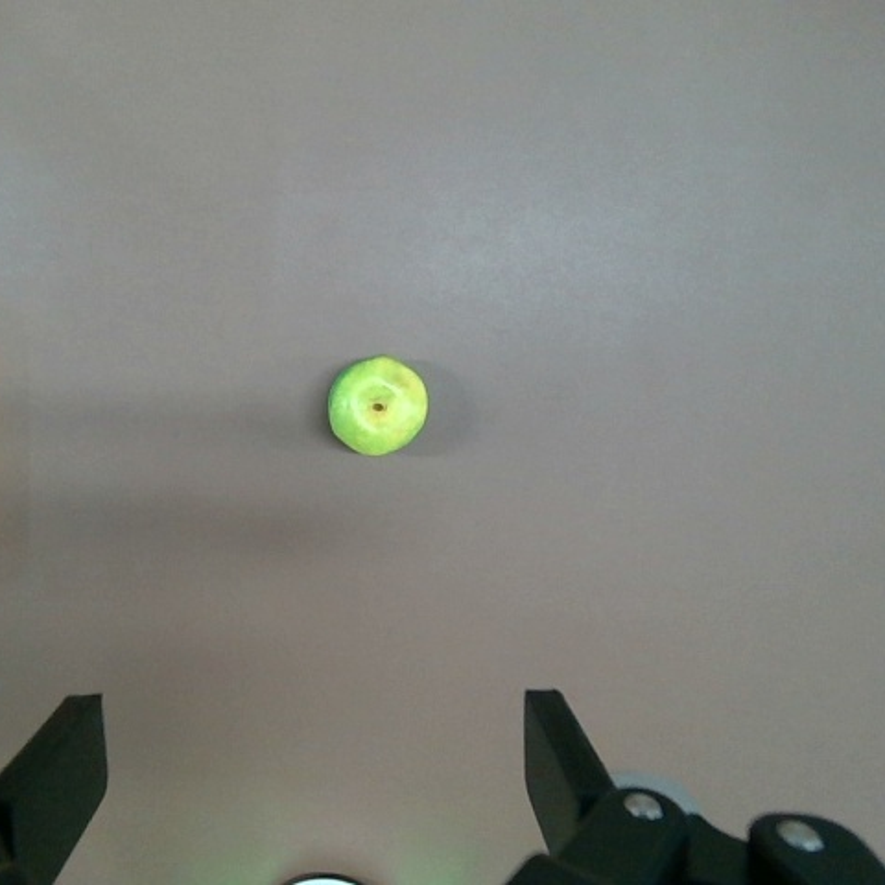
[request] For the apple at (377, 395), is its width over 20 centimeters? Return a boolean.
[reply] False
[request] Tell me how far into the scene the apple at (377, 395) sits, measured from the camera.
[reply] Approximately 55.1 centimeters.
